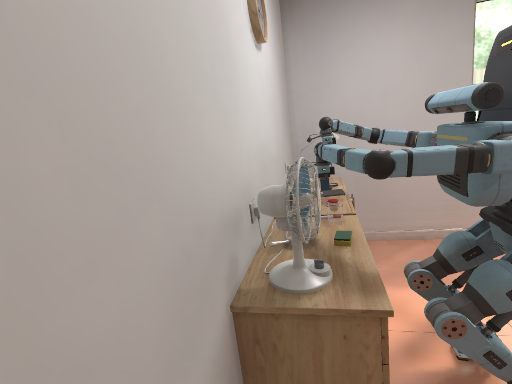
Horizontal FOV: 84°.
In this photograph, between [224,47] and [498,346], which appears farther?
[498,346]

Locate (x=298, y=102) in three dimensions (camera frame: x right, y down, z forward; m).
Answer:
(0.432, -0.910, 2.873)

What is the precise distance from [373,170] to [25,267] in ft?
2.890

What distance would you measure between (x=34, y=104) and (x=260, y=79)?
1.367 m

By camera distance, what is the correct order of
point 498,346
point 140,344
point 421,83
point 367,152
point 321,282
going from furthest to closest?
1. point 421,83
2. point 498,346
3. point 367,152
4. point 321,282
5. point 140,344

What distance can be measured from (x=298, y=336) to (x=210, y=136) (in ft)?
2.069

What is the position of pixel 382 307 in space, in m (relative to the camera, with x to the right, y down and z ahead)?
(0.334, 0.305, 0.747)

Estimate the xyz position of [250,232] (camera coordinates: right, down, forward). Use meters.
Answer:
(-0.022, 0.162, 1.128)

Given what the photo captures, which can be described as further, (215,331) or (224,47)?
(224,47)

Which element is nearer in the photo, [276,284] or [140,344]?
[140,344]

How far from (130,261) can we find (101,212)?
96 millimetres

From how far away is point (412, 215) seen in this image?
2887 millimetres

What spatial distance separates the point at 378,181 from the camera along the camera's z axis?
113.47 inches

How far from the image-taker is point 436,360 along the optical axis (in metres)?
1.494

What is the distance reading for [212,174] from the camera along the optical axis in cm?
78.8

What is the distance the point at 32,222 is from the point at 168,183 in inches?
10.87

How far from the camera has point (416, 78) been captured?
2.600 metres

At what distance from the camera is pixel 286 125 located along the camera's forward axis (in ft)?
8.408

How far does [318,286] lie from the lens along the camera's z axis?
0.855m

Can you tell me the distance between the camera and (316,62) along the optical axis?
275.1 centimetres

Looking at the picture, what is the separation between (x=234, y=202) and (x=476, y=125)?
0.897 m

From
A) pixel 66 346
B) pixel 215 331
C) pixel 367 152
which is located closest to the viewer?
pixel 66 346

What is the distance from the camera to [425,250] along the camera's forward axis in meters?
2.675
